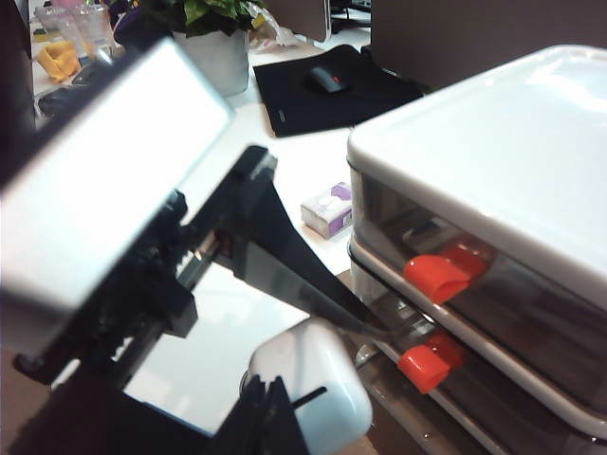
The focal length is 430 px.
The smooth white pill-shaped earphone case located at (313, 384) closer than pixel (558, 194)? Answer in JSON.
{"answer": false}

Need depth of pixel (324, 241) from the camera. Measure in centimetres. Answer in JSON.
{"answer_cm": 51.2}

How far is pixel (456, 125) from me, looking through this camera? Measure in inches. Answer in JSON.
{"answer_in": 6.7}

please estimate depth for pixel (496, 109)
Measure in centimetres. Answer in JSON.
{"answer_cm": 17.9}

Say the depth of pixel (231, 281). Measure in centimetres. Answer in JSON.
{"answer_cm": 46.8}

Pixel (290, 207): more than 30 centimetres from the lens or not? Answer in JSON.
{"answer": true}

